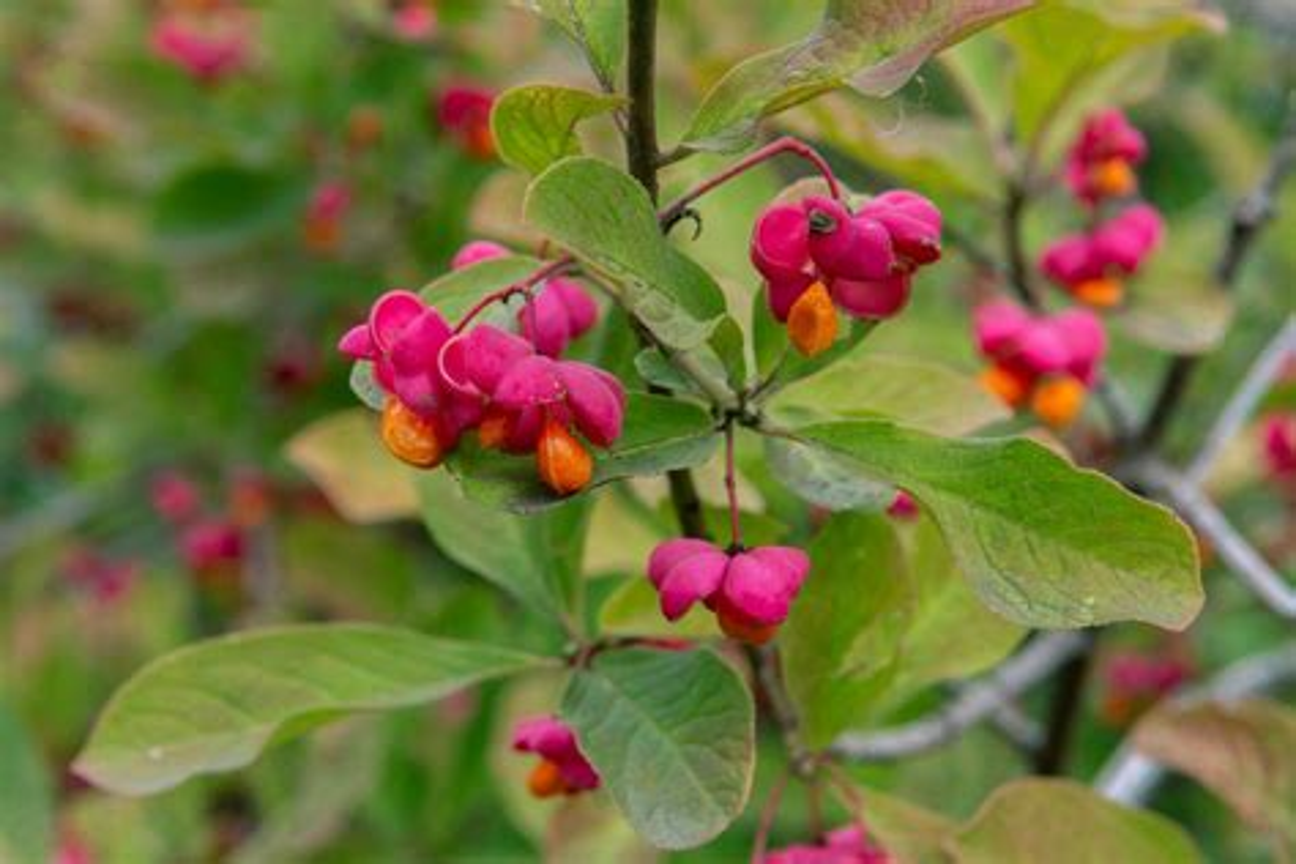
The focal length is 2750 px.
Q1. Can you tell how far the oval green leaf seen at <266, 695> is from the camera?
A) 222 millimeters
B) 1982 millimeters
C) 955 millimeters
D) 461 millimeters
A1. A

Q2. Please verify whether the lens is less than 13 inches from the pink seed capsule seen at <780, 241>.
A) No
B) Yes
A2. B

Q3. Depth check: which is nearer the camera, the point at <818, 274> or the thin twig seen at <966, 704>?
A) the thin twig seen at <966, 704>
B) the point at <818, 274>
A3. B

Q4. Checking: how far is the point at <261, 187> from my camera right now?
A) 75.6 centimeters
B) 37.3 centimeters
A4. B

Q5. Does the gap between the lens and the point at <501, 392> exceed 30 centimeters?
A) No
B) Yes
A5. A

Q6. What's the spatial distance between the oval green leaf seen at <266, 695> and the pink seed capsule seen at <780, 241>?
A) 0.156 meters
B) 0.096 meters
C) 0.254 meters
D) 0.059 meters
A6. D

